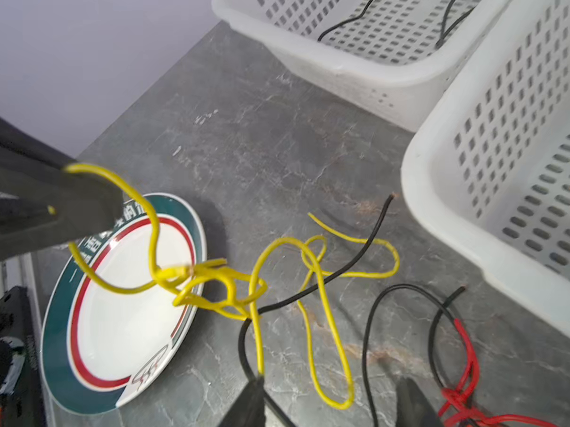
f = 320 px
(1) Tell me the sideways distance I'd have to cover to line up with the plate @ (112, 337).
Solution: The side offset from the fingertips to the plate works out to 21.2 cm to the left.
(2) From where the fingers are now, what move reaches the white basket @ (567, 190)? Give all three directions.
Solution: For the jaws to reach the white basket @ (567, 190), they need to travel 17.0 cm to the right, 0.2 cm up and 14.4 cm forward.
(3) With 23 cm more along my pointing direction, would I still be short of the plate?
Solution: no
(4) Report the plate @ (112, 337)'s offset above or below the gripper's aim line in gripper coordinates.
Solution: The up/down offset of the plate @ (112, 337) from the tool axis, in the tool frame, is 15.5 cm down.
